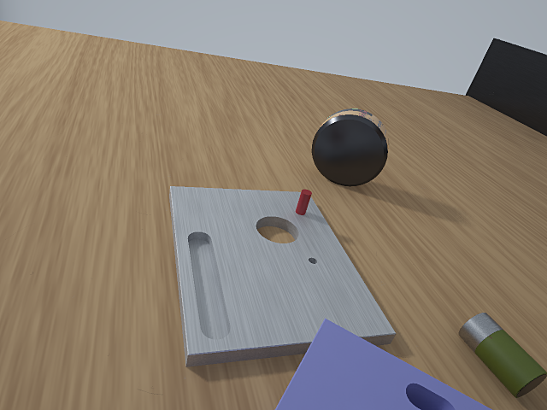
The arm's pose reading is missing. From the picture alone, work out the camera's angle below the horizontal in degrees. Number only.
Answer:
32
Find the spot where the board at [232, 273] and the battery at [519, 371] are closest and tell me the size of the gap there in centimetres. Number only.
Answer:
5.4
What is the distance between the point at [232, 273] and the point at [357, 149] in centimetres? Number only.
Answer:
22.2
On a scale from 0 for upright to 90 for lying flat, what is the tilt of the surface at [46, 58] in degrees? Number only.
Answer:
90
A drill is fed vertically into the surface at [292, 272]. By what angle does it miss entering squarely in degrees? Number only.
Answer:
0
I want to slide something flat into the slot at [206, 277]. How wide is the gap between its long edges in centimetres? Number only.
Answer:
1.8
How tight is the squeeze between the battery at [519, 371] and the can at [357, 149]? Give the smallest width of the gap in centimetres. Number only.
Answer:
19.2
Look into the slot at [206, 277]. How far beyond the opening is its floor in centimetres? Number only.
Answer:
0.7
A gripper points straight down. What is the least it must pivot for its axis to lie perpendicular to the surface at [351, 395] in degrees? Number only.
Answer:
0
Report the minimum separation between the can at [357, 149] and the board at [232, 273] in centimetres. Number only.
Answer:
5.9
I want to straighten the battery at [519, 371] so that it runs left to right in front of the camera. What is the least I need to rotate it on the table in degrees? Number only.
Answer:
67
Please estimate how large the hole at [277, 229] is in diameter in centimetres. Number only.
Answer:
3.8
